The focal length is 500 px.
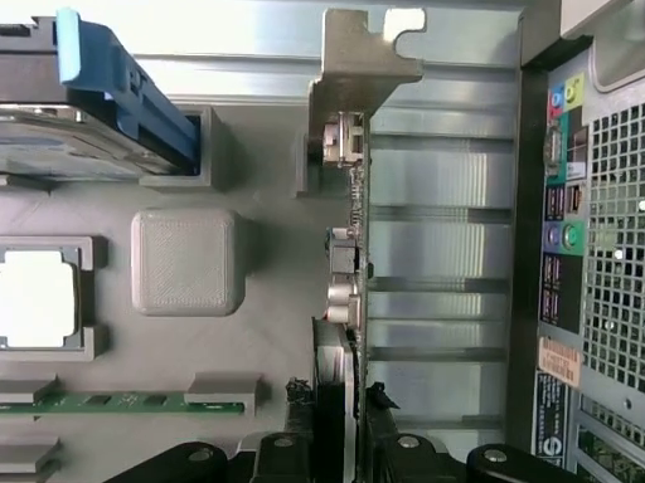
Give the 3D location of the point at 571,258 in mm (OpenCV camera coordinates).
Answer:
(119, 8, 238)

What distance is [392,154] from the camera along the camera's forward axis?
0.28 m

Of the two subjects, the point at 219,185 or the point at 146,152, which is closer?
the point at 146,152

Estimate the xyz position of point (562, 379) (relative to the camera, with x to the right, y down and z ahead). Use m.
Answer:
(0.117, 0.067, 0.241)

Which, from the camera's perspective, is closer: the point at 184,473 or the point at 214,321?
the point at 184,473

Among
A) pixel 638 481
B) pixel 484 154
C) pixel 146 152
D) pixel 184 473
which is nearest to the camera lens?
pixel 184 473

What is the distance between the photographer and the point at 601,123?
8.56 inches

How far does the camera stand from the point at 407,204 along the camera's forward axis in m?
0.28

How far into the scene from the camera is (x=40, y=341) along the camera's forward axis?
0.25m

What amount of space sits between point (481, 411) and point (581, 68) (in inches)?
7.40

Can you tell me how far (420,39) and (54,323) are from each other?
0.811 feet

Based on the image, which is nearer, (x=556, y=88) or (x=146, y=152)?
(x=146, y=152)

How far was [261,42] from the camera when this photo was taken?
0.895 feet

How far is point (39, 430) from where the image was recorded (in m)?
0.26

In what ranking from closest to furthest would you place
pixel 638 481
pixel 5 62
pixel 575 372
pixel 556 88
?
pixel 5 62 → pixel 638 481 → pixel 575 372 → pixel 556 88

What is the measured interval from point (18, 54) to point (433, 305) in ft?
0.75

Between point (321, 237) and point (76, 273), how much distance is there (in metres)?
0.13

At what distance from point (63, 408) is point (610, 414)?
0.26 metres

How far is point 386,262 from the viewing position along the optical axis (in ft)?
0.92

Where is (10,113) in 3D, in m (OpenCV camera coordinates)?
(-0.077, -0.032, 0.121)

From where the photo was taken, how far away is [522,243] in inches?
10.45

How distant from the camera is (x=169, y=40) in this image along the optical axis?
271 mm

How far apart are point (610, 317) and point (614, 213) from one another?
0.144 ft
